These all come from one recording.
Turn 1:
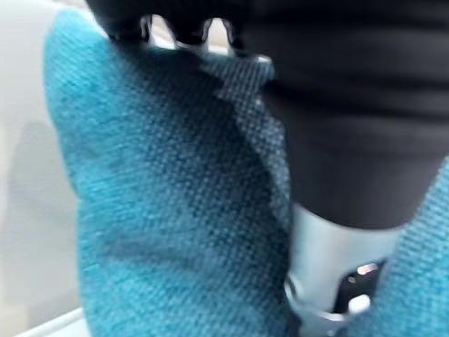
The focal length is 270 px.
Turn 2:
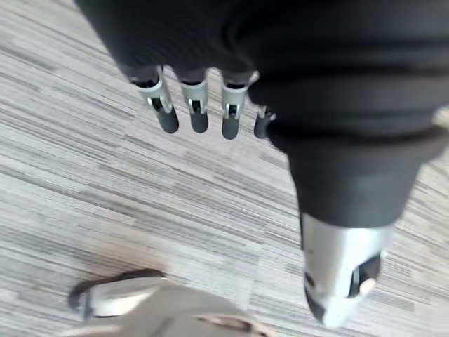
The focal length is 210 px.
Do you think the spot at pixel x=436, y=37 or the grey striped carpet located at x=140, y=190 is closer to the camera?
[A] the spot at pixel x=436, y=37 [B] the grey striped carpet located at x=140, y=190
[A]
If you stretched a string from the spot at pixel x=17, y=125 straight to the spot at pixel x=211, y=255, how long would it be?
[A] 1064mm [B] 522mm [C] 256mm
[B]
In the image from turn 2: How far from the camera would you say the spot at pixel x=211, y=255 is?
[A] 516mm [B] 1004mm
[A]
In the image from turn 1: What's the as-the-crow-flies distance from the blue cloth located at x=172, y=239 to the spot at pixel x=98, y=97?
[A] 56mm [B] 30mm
[A]
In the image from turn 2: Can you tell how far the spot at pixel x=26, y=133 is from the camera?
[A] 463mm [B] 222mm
[A]
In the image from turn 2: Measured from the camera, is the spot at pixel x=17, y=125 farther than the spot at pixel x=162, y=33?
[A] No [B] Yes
[B]
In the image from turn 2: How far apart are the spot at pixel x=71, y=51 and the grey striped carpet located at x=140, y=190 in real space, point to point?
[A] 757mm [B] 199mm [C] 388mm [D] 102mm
[C]
